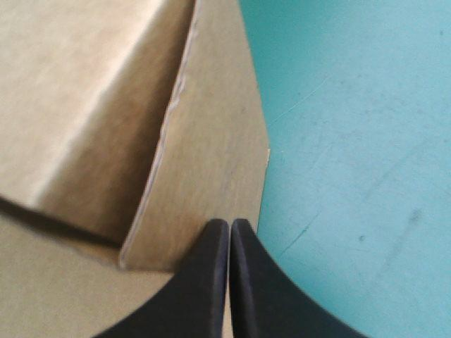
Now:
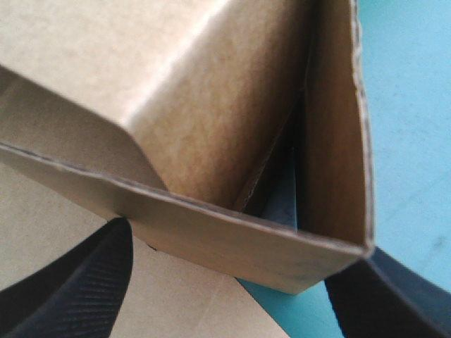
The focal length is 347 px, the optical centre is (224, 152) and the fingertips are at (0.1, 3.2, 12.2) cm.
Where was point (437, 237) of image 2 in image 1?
[412, 212]
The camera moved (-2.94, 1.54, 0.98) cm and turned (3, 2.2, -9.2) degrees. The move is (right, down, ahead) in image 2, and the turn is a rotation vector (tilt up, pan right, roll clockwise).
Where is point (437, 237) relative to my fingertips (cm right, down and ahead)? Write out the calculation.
Match in image 1: (412, 212)
Lens distortion: small
Without the rotation = (412, 212) rotated by (-3, -2.2, 9.2) degrees = (384, 258)
Disparity in x = 384 − 437 = -53 px
Pixels from centre = 384 − 224 = 160 px
Depth = (focal length × move right − pixels from centre × move ahead) ÷ disparity = (347 × (-2.94) − 160 × 0.98) ÷ (-53) = (-1020.18 − 156.8) ÷ (-53) = -1176.98 ÷ (-53) = 22.2 cm
Right of the camera ≈ 13.4 cm
Down from the camera ≈ 5.4 cm
From the fingertips = (right, down, depth) − fingertips = (13.4, 5.4, 22.2) − (0.1, 3.2, 12.2) = (13.3, 2.2, 10.0) cm
Is that point where the fingertips would close? no
